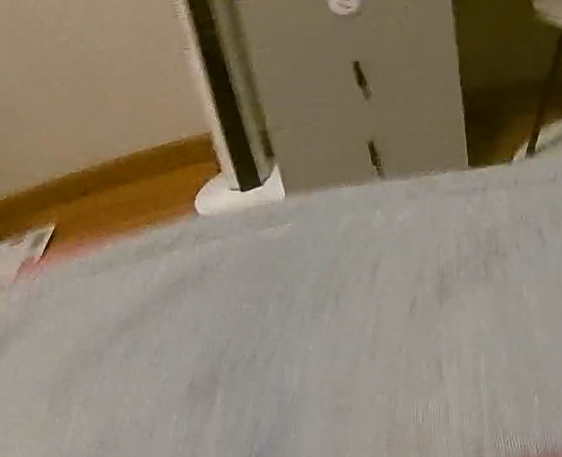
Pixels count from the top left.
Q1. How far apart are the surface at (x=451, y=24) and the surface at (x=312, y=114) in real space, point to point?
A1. Roughly 0.34m.

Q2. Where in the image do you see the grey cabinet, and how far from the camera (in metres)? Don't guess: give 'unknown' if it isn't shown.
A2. (x=351, y=75), 1.31m

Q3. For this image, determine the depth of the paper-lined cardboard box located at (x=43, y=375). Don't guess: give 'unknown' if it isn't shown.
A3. unknown

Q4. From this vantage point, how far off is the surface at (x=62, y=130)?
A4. Roughly 1.85m.

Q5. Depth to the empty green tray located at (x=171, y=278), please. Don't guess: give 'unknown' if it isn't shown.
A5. unknown

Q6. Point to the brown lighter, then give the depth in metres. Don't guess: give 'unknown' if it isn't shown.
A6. unknown

